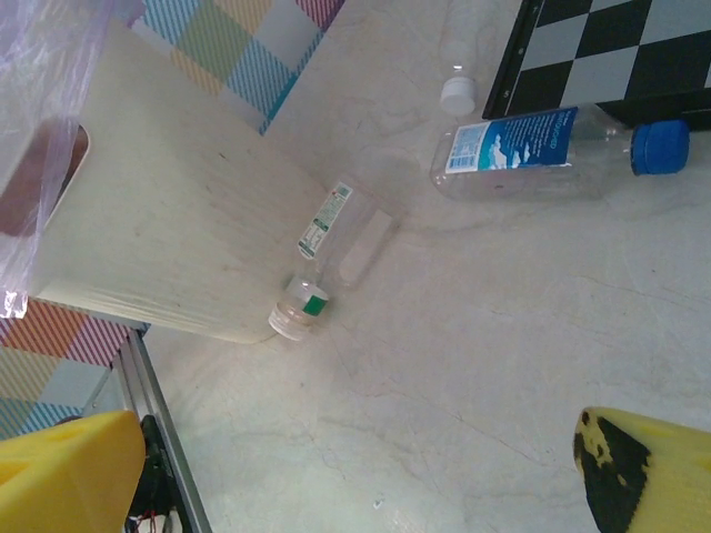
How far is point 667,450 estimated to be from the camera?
0.070 meters

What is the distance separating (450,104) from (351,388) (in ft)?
0.870

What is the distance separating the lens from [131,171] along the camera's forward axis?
1.035 ft

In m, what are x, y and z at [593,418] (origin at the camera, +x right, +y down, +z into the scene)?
(0.049, 0.030, 0.086)

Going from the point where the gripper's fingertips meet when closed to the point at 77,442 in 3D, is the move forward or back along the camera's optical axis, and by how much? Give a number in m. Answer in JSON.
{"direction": "back", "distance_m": 0.017}

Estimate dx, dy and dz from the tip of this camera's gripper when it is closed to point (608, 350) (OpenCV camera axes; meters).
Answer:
(0.153, 0.014, 0.167)

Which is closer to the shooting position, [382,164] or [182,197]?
[182,197]

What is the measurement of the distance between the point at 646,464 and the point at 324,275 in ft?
1.136

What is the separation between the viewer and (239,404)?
47.9cm

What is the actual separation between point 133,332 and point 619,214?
28.90 inches

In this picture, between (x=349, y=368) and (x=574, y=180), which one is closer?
(x=574, y=180)

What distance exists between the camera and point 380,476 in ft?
1.084

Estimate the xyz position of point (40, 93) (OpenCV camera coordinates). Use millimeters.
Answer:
(-189, -107, 264)

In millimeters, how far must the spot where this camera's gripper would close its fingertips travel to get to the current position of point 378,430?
272

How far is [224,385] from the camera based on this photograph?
1.674 feet

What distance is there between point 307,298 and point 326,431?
0.119 metres

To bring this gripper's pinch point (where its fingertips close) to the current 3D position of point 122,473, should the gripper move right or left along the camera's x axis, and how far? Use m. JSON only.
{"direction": "left", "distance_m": 0.047}

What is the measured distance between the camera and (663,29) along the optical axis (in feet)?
0.882

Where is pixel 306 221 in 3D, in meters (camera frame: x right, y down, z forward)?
(-0.044, -0.047, 0.440)

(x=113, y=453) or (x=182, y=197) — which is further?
(x=182, y=197)

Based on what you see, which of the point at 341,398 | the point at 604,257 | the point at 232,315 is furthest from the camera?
the point at 232,315

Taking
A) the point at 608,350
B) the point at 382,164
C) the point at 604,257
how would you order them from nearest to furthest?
1. the point at 608,350
2. the point at 604,257
3. the point at 382,164

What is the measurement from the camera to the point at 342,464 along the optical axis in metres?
0.357

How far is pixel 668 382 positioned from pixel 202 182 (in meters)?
0.346

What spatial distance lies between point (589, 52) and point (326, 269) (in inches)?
10.32

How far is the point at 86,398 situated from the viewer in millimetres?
765

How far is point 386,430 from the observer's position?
343 millimetres
